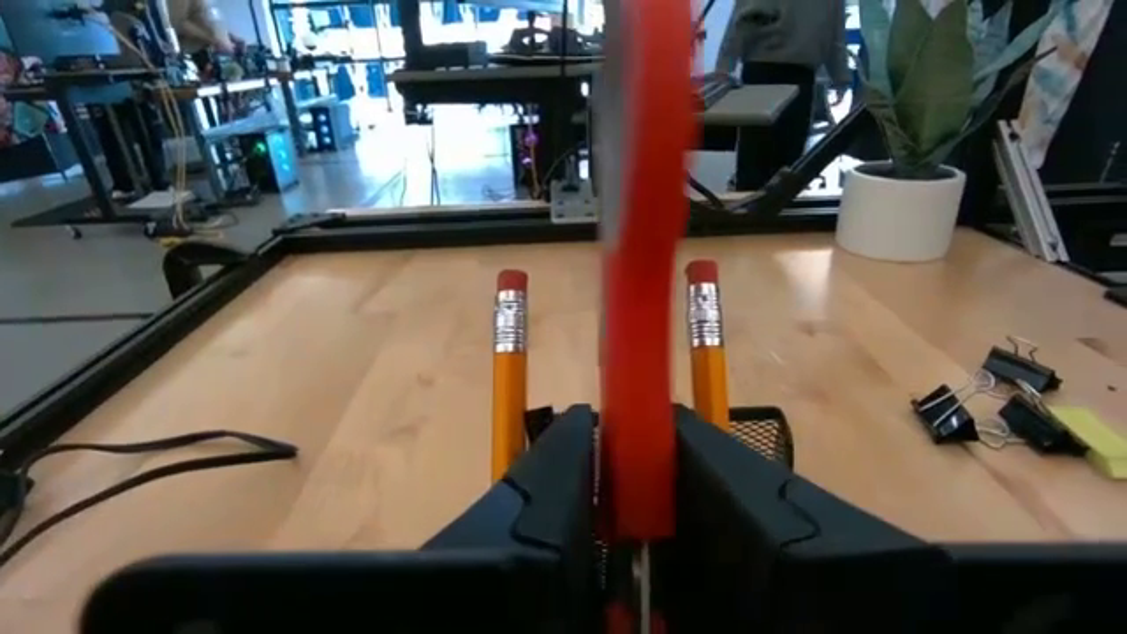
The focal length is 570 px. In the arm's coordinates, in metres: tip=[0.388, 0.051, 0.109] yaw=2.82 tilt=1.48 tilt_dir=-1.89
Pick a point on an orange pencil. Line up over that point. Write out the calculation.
Orange pencil: at (707, 317)
Spot straight below the gripper: (620, 422)
Error right in the image ≈ 0.020 m
Error up in the image ≈ 0.020 m
Image right, in the arm's axes = (cos(yaw), sin(yaw)) = (cos(2.82), sin(2.82)) = (-0.949, 0.316)
Image up, in the arm's axes = (-sin(yaw), cos(yaw)) = (-0.316, -0.949)
Move = error right × image right + error up × image up = 0.020 × (-0.949, 0.316) + 0.020 × (-0.316, -0.949) = (-0.025, -0.013) m
Goal = tip + move = (0.388, 0.051) + (-0.025, -0.013) = (0.363, 0.038) m
Distance to move = √((-0.025)² + (-0.013)²) = 0.028 m
Lined up already (within 0.02 m)? 0.028 ≥ 0.02, so no
